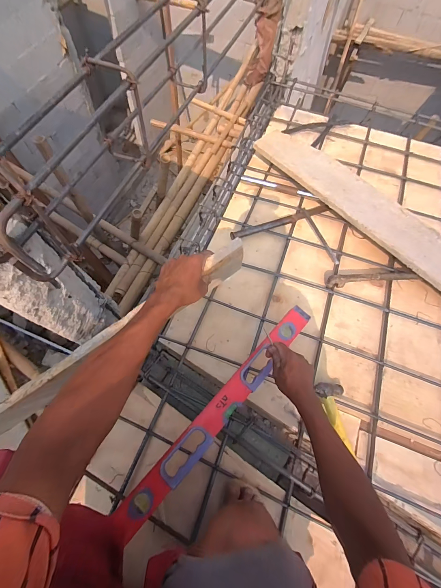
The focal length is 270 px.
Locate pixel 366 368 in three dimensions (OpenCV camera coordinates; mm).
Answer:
(387, 198, 730)

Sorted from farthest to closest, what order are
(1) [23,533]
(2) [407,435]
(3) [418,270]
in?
(3) [418,270] > (2) [407,435] > (1) [23,533]

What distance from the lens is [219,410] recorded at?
58.4cm

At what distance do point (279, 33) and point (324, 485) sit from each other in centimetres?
138.7

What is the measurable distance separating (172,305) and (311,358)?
46.4cm

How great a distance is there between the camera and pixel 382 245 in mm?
817

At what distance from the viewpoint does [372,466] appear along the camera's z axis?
24.41 inches

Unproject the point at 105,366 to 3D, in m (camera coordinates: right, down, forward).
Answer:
(-0.140, 0.088, 0.333)

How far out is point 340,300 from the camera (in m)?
0.79

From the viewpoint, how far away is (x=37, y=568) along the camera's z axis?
196mm

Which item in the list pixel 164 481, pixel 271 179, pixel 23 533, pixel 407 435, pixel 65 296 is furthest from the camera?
pixel 271 179

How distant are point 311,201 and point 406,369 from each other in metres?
0.59

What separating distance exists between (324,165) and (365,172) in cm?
27.0

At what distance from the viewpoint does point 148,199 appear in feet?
6.06

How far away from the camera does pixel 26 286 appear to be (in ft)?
1.08

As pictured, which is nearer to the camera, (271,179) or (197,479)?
(197,479)

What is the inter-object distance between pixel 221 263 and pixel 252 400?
397mm

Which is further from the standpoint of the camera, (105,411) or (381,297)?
(381,297)

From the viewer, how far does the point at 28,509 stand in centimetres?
21.0

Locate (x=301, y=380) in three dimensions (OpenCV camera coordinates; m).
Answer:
(0.151, 0.161, 0.509)

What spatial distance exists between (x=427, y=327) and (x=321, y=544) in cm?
60.6

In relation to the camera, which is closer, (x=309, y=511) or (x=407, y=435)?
(x=309, y=511)

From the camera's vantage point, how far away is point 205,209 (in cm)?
95.0
